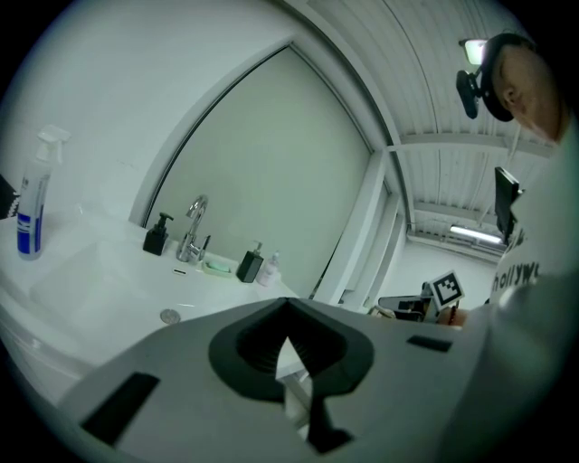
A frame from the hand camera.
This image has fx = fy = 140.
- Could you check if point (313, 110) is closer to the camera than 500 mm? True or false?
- false
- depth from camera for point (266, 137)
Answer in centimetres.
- 75.5 cm
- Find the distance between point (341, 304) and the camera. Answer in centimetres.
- 198.2 cm
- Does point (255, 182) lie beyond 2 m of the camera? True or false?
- false
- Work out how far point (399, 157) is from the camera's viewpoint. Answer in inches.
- 57.9 in
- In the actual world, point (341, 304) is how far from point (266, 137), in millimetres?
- 2391 mm
